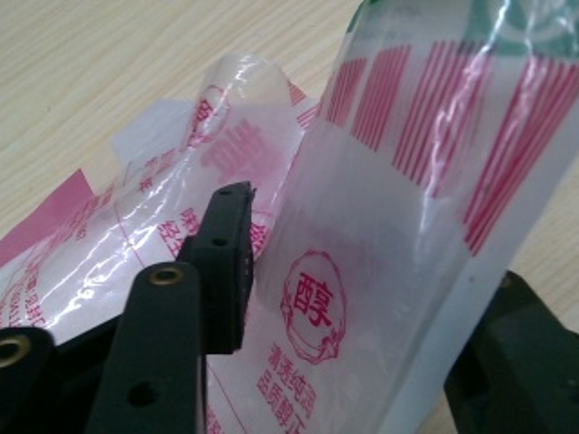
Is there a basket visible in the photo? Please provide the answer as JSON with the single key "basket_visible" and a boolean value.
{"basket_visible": false}
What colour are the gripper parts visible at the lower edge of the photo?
The gripper parts are black.
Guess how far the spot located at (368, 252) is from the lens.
about 0.068 m
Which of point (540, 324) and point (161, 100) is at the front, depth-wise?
point (540, 324)
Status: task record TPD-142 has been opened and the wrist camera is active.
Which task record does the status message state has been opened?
TPD-142
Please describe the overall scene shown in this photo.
The photo shows crumpled, glossy plastic packaging with pink stripes and pink Chinese characters, lying on a pale surface with a wood-grain pattern. Part of the packaging rises towards the camera, and a green area is visible near the top right. Black gripper parts appear in the lower left and lower right of the view.
